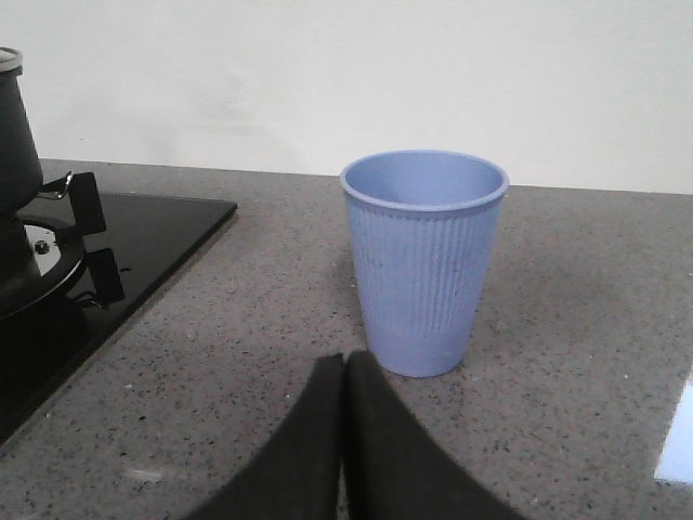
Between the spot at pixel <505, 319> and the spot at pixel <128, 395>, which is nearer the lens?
The spot at pixel <128, 395>

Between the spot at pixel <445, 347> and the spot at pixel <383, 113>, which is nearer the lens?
The spot at pixel <445, 347>

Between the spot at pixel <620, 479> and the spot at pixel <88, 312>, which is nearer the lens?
The spot at pixel <620, 479>

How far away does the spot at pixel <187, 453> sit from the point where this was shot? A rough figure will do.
Around 248 mm

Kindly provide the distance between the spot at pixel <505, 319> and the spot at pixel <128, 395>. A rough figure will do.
Around 224 mm

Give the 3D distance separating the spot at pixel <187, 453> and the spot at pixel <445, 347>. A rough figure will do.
Around 136 mm

